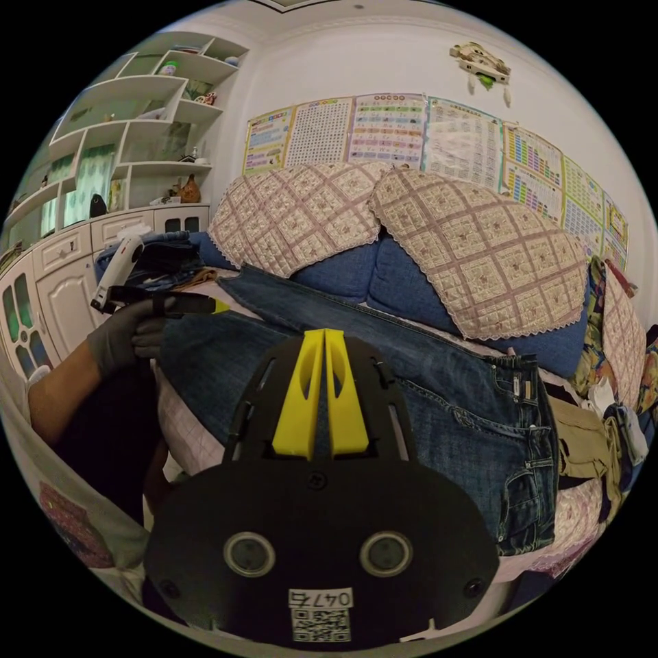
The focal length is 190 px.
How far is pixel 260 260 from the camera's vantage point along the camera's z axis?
1060mm

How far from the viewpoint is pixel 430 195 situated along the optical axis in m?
0.744

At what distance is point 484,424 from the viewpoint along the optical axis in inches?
14.75

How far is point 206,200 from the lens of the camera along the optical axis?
1.642m

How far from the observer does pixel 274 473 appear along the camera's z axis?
0.046 m

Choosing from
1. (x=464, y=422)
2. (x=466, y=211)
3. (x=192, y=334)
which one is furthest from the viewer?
(x=466, y=211)

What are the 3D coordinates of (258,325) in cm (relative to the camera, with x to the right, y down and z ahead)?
(-26.1, -2.2, 66.5)

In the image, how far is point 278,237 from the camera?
3.290 feet

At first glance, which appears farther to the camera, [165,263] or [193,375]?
[165,263]

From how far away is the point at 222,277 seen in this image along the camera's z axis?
1.055 metres

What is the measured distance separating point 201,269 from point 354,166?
1.137 meters

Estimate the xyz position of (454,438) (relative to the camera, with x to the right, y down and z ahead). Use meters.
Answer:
(0.288, 0.248, 0.353)

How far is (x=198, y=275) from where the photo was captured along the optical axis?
100.2 centimetres

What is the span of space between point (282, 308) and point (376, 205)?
2.402 feet

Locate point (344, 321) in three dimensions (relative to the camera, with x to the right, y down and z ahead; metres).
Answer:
(0.056, -0.044, 0.779)

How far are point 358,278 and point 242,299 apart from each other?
58.1 centimetres

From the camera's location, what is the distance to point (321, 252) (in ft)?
3.073

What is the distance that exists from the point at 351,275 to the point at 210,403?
830 millimetres

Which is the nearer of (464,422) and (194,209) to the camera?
(464,422)

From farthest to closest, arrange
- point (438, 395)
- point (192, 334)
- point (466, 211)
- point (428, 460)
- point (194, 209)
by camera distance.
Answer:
point (194, 209)
point (466, 211)
point (192, 334)
point (438, 395)
point (428, 460)

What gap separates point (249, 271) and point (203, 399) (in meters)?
0.910

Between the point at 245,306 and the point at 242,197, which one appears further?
the point at 242,197

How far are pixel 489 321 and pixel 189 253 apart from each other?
1.587 m
